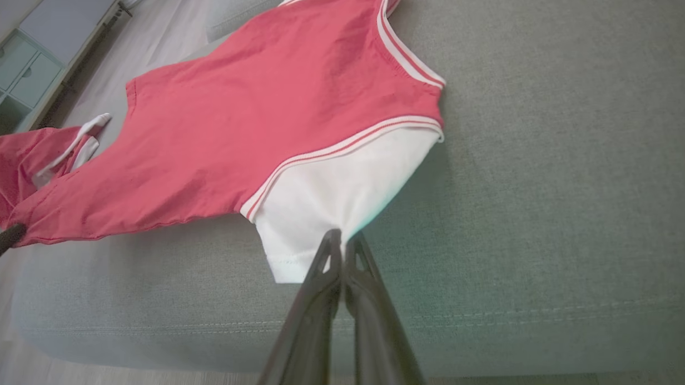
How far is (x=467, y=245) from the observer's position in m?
0.18

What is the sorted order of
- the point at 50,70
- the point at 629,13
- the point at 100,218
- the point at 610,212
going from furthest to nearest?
the point at 50,70
the point at 100,218
the point at 629,13
the point at 610,212

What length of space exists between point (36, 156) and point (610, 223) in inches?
27.52

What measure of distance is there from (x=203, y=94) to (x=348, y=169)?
29.1 cm

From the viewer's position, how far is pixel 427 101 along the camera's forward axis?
21.8 centimetres

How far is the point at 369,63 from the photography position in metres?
0.27

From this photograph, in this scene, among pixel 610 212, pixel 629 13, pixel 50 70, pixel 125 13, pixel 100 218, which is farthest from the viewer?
pixel 125 13

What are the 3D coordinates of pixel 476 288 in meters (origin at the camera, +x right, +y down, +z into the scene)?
(0.089, 0.064, 0.177)

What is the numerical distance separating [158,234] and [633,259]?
399 mm

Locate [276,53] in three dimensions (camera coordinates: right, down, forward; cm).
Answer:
(-7.8, -16.5, 33.6)

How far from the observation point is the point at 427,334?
18.0cm

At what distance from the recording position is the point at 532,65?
0.21m

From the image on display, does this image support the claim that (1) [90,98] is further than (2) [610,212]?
Yes

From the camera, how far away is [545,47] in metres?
0.22

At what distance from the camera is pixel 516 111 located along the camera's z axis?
20.4 centimetres

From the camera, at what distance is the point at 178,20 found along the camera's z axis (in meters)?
1.92

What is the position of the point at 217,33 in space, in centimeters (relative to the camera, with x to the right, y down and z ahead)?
(-28.8, -36.5, 64.7)

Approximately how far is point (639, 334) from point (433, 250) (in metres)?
0.12

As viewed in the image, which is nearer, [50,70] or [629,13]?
[629,13]

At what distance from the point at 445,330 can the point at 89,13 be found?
3274mm

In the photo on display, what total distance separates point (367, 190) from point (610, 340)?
6.63 inches

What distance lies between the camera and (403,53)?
0.25 m
